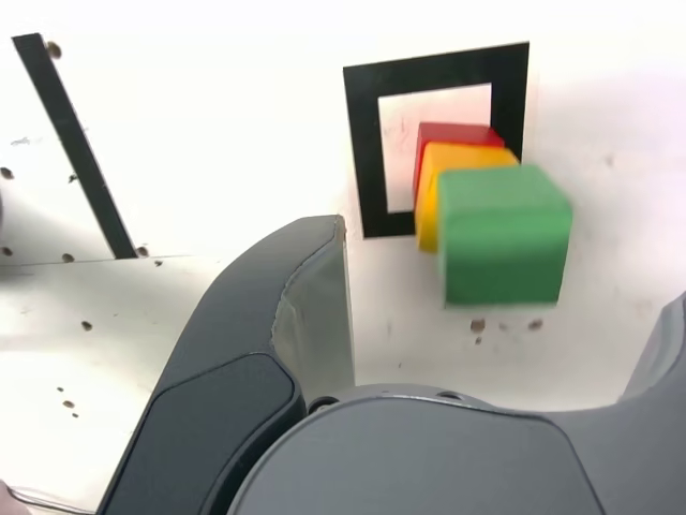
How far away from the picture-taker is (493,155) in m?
0.19

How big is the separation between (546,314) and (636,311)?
58 mm

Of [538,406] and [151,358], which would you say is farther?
[151,358]

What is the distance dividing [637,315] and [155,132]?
0.34 meters

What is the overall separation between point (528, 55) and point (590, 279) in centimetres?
15.0

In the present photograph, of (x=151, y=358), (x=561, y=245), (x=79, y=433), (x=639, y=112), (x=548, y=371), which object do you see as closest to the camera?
(x=561, y=245)

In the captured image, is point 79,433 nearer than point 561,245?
No

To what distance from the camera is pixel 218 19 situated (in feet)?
0.74

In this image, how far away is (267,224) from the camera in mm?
284

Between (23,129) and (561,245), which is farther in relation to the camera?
(23,129)

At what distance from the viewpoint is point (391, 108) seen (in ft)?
0.78

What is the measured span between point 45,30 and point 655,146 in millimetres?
352

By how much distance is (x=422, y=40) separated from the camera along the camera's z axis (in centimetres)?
21.8

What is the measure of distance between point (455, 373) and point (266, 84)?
25.0 cm

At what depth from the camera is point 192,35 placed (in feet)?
0.76

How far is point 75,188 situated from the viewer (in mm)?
288

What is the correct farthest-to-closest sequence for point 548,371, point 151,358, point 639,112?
point 151,358 → point 548,371 → point 639,112

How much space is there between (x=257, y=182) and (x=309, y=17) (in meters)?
0.10

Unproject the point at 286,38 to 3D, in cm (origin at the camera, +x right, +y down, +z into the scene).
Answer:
(-2.9, -11.9, 22.6)

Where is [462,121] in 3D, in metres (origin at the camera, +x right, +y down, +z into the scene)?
(0.070, -0.077, 0.236)

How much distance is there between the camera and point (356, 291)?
0.30m

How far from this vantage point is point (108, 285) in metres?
0.33

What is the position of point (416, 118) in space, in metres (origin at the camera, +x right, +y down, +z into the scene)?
(0.044, -0.080, 0.238)
